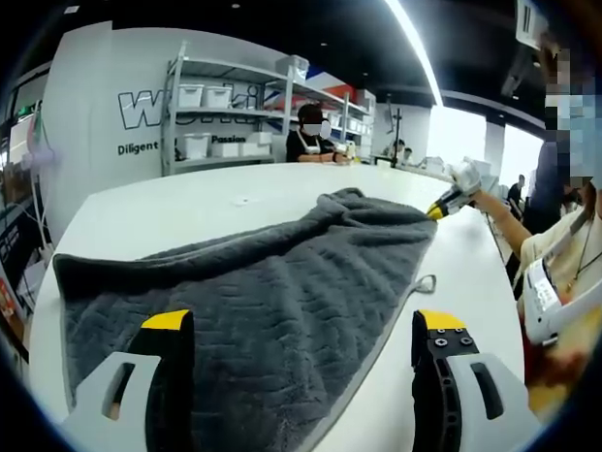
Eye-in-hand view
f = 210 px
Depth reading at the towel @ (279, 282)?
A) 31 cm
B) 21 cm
B)
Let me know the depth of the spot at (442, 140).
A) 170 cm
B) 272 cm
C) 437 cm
C)
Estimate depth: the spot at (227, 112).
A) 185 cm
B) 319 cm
A)
